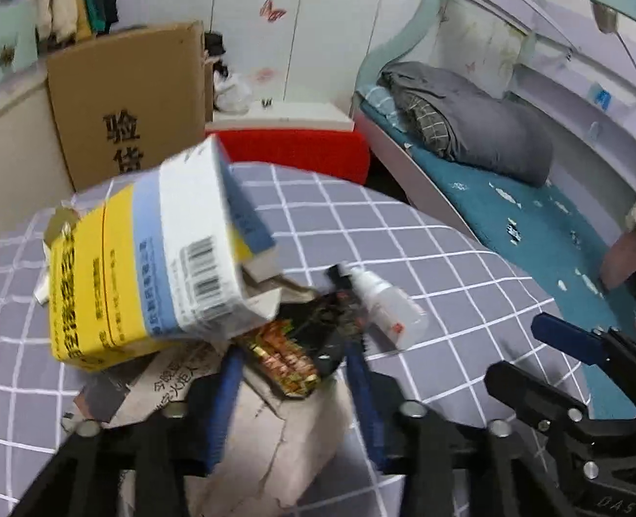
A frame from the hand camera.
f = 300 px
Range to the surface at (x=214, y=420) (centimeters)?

7.0 cm

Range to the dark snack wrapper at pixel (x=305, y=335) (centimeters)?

12.2 cm

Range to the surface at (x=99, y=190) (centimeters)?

21.8 cm

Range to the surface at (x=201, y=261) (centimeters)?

7.3 cm

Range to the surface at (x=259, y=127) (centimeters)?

121.0 cm

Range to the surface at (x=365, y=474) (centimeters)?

11.2 cm

